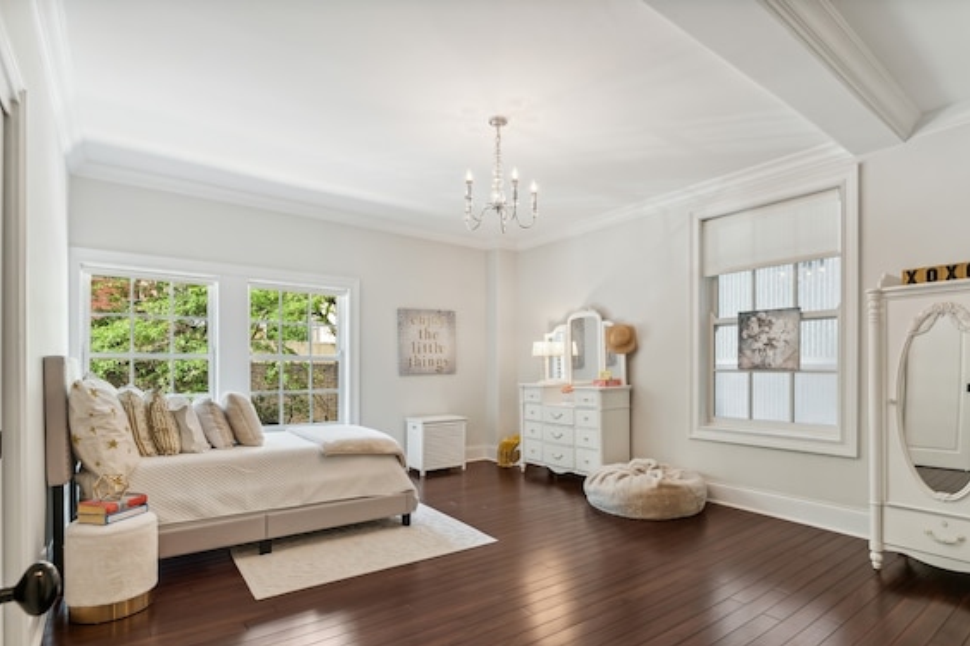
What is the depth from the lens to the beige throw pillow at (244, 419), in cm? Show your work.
Edge pixels: (232, 392), (254, 446)
Physical span across the view ≈ 40.5 cm
Span in pixels = sqrt((254 - 232)^2 + (446 - 392)^2) = 58 px
Focal length ≈ 530 px
Depth = focal length * physical span / span in pixels = 530 * 40.5 / 58 = 370.1 cm
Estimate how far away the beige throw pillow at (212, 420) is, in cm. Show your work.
Edge pixels: (203, 398), (224, 449)
Physical span across the view ≈ 37.4 cm
Span in pixels = sqrt((224 - 203)^2 + (449 - 398)^2) = 55 px
Depth = focal length * physical span / span in pixels = 530 * 37.4 / 55 = 360.4 cm
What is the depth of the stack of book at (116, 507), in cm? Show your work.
Edge pixels: (76, 515), (148, 503)
Physical span across the view ≈ 34.7 cm
Span in pixels = sqrt((148 - 76)^2 + (515 - 503)^2) = 73 px
Depth = focal length * physical span / span in pixels = 530 * 34.7 / 73 = 251.9 cm
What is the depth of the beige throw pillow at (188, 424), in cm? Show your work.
Edge pixels: (180, 395), (196, 453)
Physical span across the view ≈ 38.4 cm
Span in pixels = sqrt((196 - 180)^2 + (453 - 395)^2) = 60 px
Depth = focal length * physical span / span in pixels = 530 * 38.4 / 60 = 339.2 cm
